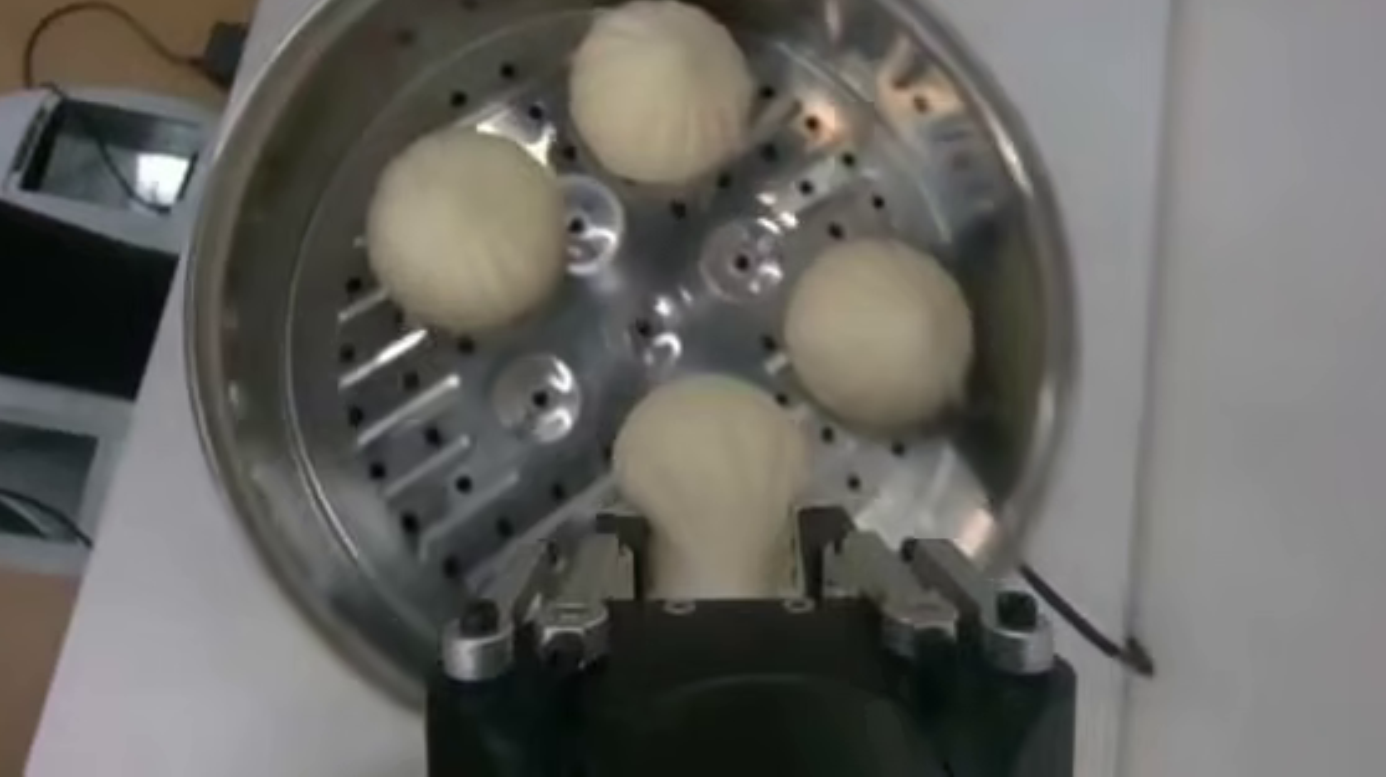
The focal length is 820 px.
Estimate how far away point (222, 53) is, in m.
1.23
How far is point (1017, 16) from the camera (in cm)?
55.9
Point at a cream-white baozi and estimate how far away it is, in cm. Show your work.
Location: (468, 204)
Edges: (465, 130), (465, 331)
Size in the image = 331 - 130 = 201 px
Actual size ≈ 7.6 cm
Depth = focal length * actual size / size in the image = 820 * 7.6 / 201 = 31.0 cm
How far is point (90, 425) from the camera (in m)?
0.91
